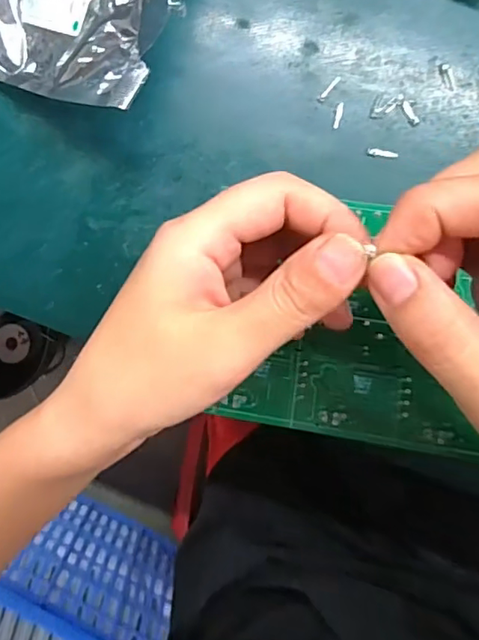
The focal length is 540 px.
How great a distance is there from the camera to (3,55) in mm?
244

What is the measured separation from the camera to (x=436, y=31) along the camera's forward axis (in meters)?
0.264

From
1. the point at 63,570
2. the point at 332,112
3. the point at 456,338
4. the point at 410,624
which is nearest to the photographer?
the point at 456,338

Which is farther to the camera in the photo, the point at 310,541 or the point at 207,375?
the point at 310,541

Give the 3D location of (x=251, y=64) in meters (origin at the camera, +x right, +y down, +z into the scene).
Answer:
(0.006, -0.130, 0.259)

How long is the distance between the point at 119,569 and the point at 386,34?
2.919 ft

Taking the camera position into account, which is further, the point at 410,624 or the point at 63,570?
the point at 63,570

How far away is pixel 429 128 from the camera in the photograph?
268 mm

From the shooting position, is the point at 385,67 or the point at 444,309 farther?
the point at 385,67

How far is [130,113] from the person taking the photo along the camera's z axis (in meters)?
0.258

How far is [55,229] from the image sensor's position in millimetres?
266

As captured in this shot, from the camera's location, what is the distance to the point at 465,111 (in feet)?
0.883

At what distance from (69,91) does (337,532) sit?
1.229 ft

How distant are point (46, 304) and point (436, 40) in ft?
0.773

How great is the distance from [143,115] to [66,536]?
0.838 m

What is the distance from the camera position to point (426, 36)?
0.865ft

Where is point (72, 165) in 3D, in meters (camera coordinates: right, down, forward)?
(-0.086, -0.080, 0.262)

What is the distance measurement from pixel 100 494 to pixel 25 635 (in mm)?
422

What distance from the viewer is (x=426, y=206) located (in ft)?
0.529

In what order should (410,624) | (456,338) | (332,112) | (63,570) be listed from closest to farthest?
1. (456,338)
2. (332,112)
3. (410,624)
4. (63,570)

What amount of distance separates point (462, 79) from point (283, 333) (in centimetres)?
17.7

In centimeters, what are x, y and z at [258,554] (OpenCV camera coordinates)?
(0.8, 16.6, 45.8)

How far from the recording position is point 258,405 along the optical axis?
26.9cm
